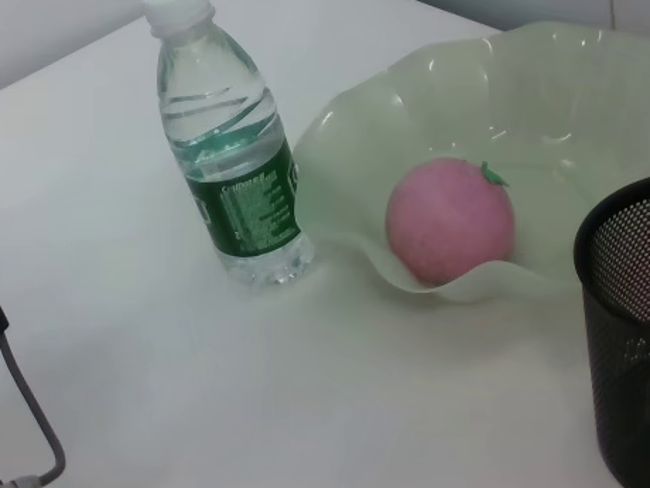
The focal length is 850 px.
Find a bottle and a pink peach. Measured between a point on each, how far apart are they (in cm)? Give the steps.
Bottle: pixel (229, 149), depth: about 43.2 cm
Pink peach: pixel (452, 221), depth: about 40.6 cm
Offset in the image plane: about 11.2 cm
Depth offset = 43.2 - 40.6 = 2.6 cm
Straight-line distance = sqrt(offset in the image plane^2 + depth offset^2) = sqrt(11.2^2 + 2.6^2) = 11.5 cm
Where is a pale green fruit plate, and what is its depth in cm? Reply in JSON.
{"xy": [568, 106], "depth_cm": 49.3}
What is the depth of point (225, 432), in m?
0.416
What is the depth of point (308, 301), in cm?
46.8
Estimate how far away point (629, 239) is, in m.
0.317
